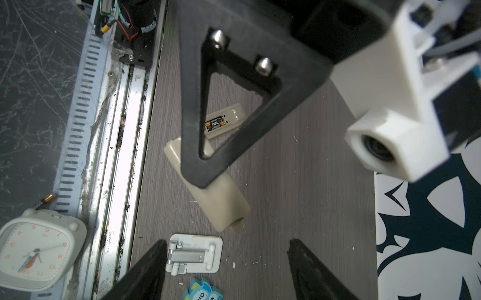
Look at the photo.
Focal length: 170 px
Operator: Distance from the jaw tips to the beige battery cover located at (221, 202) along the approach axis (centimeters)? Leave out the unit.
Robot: 1.0
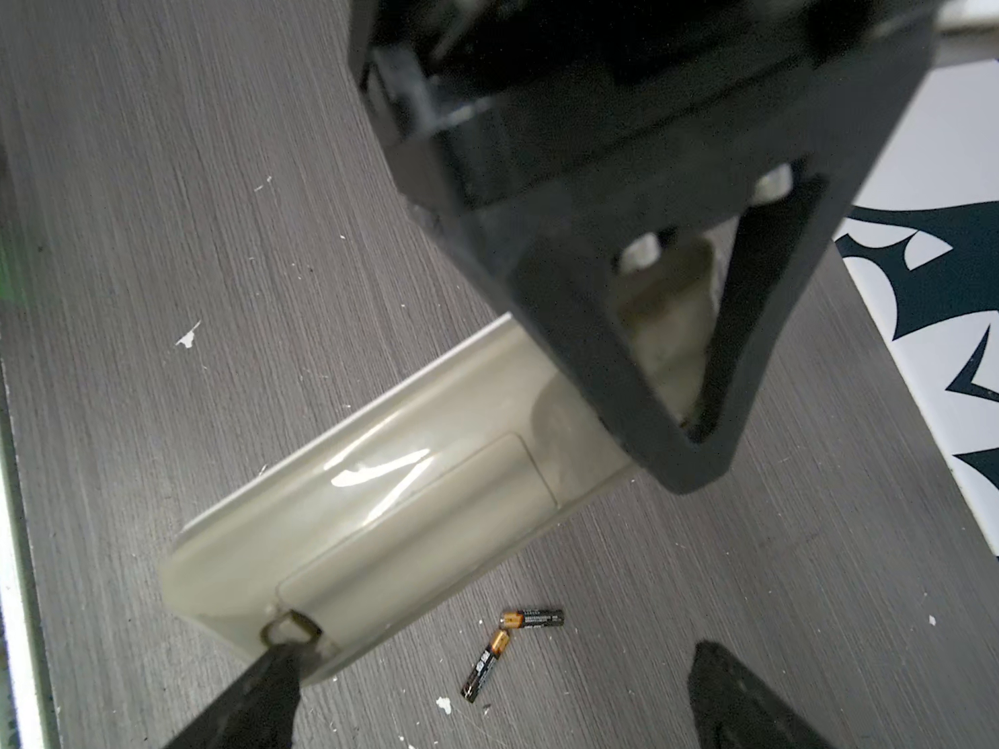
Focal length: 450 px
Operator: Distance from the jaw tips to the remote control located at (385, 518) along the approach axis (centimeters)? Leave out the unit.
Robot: 1.0
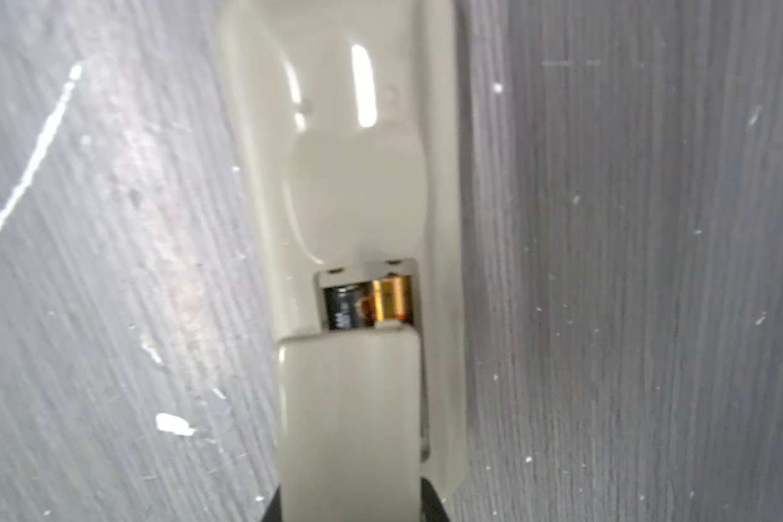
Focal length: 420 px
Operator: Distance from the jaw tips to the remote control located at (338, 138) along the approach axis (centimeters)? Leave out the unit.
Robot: 2.6
